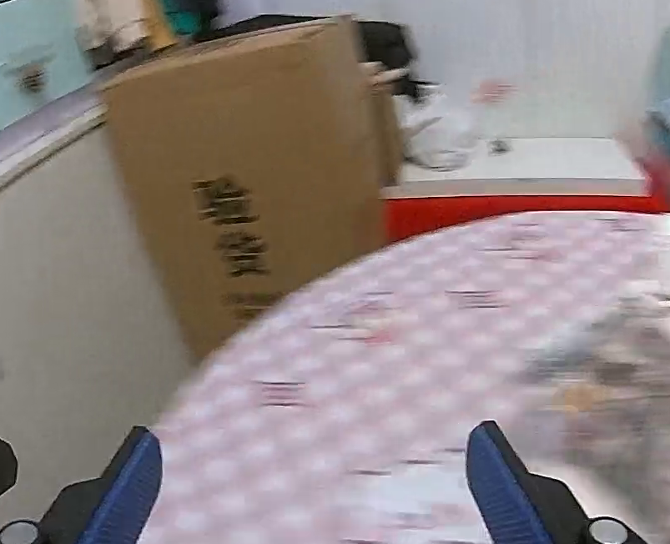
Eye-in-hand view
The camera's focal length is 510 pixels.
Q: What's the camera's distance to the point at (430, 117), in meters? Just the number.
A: 1.236
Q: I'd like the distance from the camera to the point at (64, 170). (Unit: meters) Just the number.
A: 0.831
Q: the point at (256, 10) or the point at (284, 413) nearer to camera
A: point at (284, 413)
